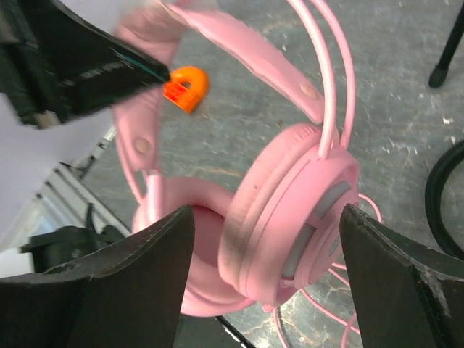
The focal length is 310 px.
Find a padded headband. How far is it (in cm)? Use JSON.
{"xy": [151, 28], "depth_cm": 20.5}
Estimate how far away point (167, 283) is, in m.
0.110
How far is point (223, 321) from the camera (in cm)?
39.7
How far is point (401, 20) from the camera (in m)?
0.438
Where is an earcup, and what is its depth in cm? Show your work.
Position in the image: (213, 299)
Endpoints: (191, 178), (219, 315)
Size in the image = √((219 - 191)² + (315 - 178)²) = 140 px
Physical size ≈ 8.7 cm
Depth = focal length × physical size / size in the image = 310 × 8.7 / 140 = 19.3 cm
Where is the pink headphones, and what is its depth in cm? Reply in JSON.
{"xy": [266, 251], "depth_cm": 14.7}
